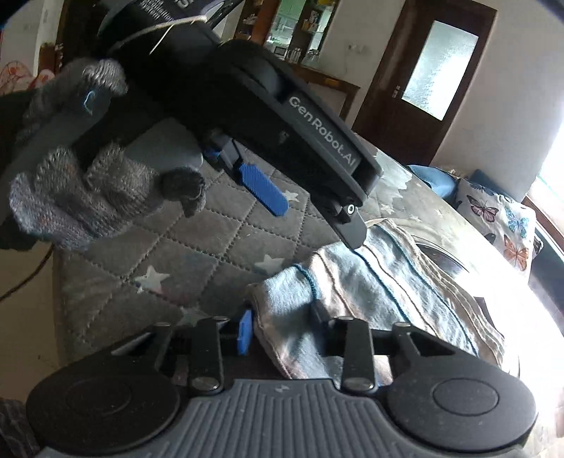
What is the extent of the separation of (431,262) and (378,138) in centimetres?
237.1

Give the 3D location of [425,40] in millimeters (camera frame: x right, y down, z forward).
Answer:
(1350, -1905, 1616)

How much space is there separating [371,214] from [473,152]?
5.939 ft

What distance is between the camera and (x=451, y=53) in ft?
5.02

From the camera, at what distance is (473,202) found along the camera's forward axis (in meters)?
1.20

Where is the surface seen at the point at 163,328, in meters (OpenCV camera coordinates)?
(-0.043, 0.030, 0.085)

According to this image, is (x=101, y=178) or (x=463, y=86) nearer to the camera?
(x=101, y=178)

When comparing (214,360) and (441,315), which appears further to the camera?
(441,315)

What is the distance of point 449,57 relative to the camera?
1564 mm

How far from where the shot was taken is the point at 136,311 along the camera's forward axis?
0.15 meters

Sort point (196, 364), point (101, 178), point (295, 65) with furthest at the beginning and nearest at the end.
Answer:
point (295, 65) → point (101, 178) → point (196, 364)

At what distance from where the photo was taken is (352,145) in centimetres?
9.8

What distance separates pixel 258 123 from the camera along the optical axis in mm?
92

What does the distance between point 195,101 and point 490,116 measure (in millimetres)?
2113

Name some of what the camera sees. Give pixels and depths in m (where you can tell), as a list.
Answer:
- dark wooden door (423,70): 1.817 m
- striped cloth (370,282): 0.196 m
- grey knit glove (88,197)

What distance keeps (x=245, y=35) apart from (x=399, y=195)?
176.82 inches

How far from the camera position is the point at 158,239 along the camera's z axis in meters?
0.20

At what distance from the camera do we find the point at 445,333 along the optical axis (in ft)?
0.61
